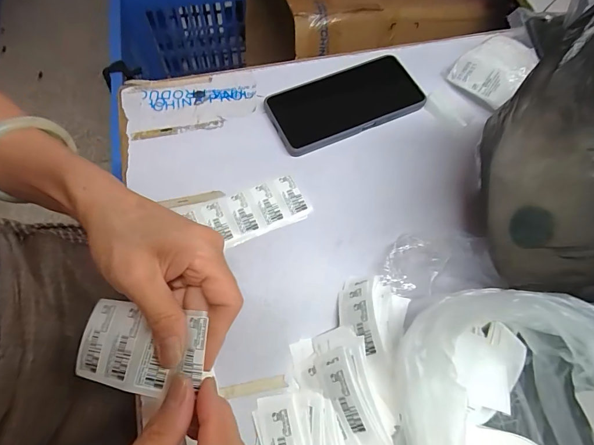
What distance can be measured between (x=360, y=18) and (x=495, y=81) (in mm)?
342

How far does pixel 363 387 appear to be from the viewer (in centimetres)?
25.9

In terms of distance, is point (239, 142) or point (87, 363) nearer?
point (87, 363)

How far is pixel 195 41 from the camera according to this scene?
1.009 m

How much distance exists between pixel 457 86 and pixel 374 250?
22.3 cm

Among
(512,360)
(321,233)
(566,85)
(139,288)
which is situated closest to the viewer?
(139,288)

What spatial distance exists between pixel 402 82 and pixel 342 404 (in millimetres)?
330

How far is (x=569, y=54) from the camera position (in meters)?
0.223

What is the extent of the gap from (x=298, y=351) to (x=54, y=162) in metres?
0.230

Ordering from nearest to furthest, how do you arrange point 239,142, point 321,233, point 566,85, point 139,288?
point 139,288 → point 566,85 → point 321,233 → point 239,142

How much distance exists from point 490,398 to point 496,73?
1.042 feet

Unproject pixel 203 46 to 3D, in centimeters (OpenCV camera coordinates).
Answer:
(-27.5, -51.8, 102.3)

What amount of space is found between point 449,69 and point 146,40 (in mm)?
902

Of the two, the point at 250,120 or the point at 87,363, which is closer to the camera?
the point at 87,363

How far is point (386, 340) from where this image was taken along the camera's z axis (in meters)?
0.272

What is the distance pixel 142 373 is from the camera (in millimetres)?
207

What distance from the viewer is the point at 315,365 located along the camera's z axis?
28.4 cm

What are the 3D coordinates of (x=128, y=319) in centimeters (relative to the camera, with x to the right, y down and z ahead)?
(-10.9, 6.3, 22.2)

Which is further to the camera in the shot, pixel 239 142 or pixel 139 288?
pixel 239 142

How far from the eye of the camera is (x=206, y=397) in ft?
0.622

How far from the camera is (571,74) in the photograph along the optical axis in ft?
0.709

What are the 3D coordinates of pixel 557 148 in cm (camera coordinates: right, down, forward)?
(14.8, -4.2, 20.7)

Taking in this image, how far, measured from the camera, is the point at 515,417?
0.857 ft
